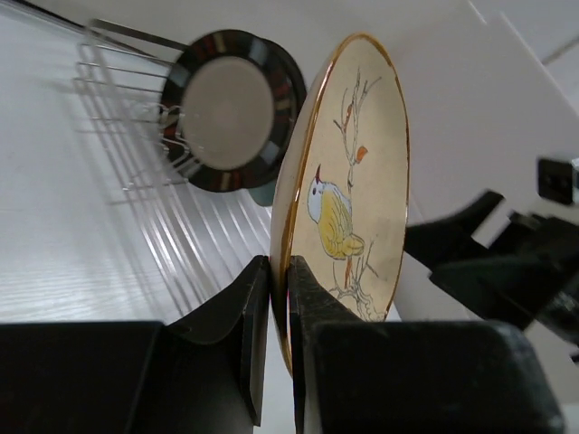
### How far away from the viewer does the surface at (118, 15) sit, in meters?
0.560 meters

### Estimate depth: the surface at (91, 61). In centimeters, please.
52.5 centimeters

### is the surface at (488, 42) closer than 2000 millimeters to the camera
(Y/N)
Y

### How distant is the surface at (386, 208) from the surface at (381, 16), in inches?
28.5 inches

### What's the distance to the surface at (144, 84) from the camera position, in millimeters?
586 millimeters

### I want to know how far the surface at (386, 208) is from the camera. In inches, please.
9.5 inches

